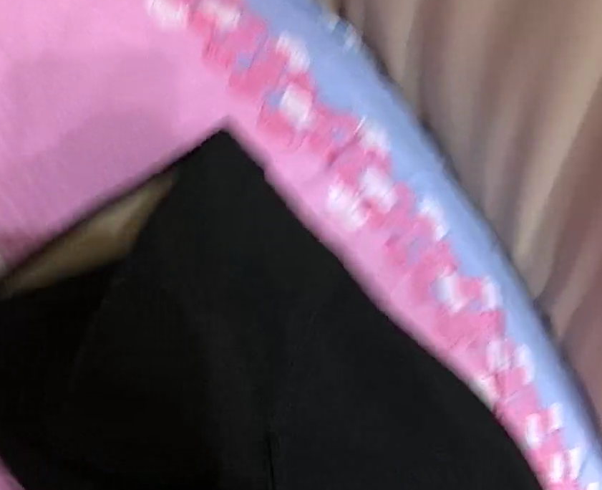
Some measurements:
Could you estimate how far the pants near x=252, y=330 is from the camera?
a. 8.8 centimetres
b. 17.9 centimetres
b. 17.9 centimetres
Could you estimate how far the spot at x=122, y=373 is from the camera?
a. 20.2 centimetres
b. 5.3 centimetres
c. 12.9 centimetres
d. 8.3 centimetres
c. 12.9 centimetres
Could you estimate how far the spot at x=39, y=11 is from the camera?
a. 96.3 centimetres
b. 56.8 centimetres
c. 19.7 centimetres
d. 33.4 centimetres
c. 19.7 centimetres
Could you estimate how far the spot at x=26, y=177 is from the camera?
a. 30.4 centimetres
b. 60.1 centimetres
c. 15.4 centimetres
c. 15.4 centimetres
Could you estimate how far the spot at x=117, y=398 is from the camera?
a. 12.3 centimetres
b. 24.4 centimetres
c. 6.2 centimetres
a. 12.3 centimetres
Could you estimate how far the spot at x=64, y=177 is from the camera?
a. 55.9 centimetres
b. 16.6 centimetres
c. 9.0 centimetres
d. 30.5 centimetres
b. 16.6 centimetres
